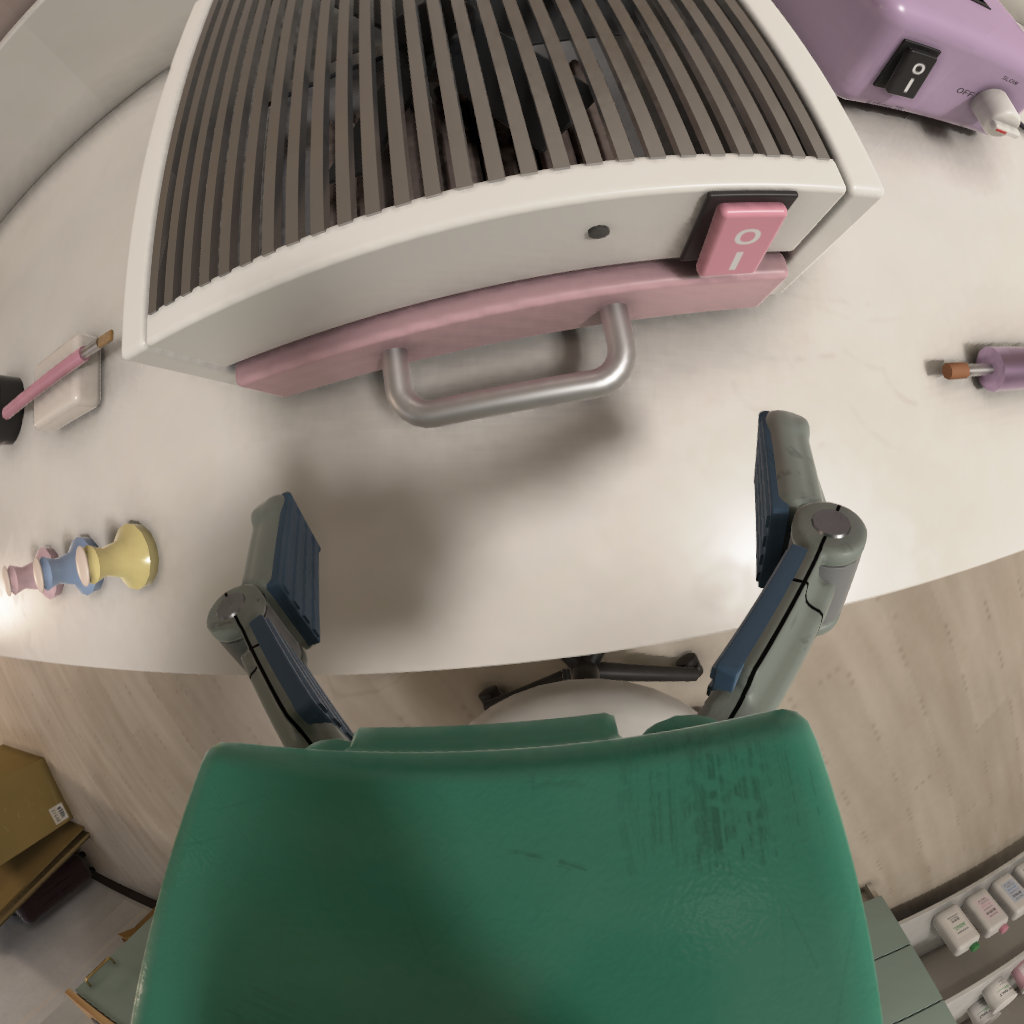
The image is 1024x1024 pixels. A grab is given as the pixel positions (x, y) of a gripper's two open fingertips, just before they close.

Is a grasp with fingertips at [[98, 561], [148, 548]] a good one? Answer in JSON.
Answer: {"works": true}

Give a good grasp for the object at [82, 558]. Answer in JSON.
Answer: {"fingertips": [[123, 601], [129, 520]]}

